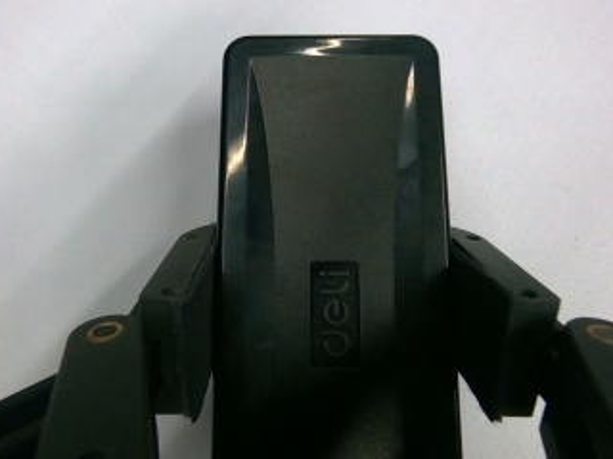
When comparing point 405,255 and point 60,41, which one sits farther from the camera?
point 60,41

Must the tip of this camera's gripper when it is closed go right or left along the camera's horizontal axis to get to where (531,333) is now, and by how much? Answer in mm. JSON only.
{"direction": "right", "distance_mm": 29}

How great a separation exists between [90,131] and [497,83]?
0.131 metres

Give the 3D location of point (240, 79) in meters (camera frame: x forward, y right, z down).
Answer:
(0.085, -0.014, -0.031)

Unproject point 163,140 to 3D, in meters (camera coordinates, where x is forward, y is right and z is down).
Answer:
(0.126, -0.044, -0.027)

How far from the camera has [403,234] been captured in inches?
3.17

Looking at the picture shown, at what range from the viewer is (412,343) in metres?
0.076

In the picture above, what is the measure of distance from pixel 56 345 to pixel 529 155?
0.496ft

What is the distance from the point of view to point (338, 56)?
0.282ft

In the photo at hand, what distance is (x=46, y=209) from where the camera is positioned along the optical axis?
0.118 m

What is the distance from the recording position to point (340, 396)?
7.4 centimetres

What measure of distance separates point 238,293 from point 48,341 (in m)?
0.069

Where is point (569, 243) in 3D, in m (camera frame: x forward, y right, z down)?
(0.128, 0.080, 0.004)

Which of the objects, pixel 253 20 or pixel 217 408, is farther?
pixel 253 20

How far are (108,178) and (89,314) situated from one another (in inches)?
1.57

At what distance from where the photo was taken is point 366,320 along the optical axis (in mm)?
77

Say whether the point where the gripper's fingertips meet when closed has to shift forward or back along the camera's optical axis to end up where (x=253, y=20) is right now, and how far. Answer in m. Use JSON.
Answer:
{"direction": "forward", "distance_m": 0.024}

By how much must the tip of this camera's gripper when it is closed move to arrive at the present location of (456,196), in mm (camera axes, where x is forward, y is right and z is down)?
(15, 41, -18)

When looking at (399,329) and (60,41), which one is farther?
(60,41)

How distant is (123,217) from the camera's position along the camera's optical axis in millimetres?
119

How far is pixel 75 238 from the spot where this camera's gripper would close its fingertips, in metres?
0.072

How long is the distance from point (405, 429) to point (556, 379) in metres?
0.026

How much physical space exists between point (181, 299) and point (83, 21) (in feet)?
0.388

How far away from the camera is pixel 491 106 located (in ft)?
0.451

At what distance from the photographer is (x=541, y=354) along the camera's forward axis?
65mm
